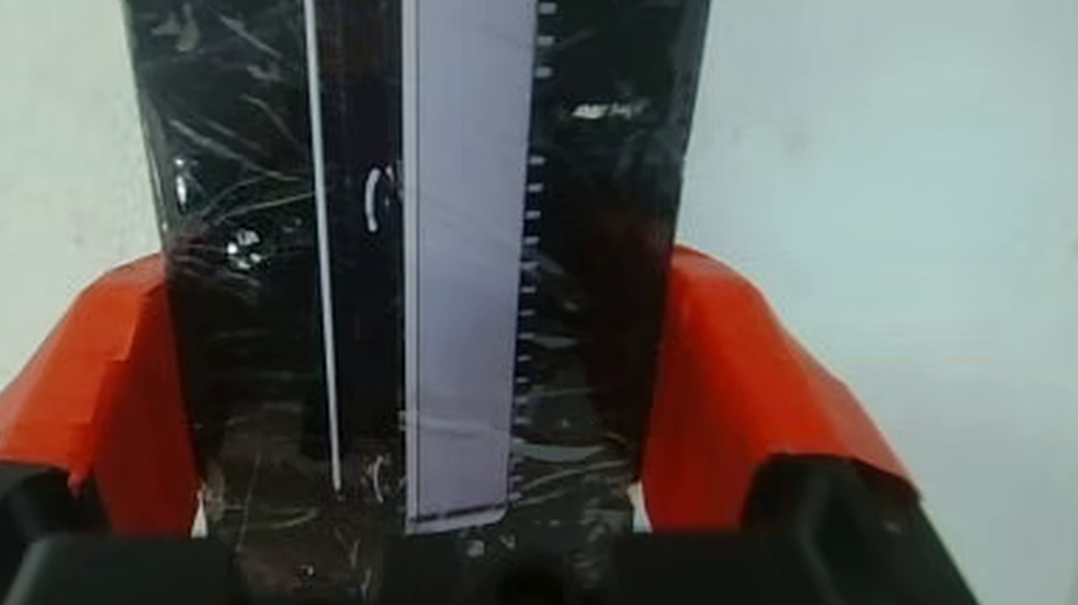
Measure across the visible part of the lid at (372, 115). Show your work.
True size ≈ 6.1 cm
Edges: (142, 115), (690, 115)
Size in the image = 690 - 142 = 548 px
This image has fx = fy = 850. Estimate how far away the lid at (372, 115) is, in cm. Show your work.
Depth = focal length * true size / size in the image = 850 * 6.1 / 548 = 9.5 cm
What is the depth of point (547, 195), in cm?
9.8
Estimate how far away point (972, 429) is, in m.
0.205
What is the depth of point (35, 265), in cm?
14.5
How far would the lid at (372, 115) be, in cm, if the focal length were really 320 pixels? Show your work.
Depth = focal length * true size / size in the image = 320 * 6.1 / 548 = 3.6 cm
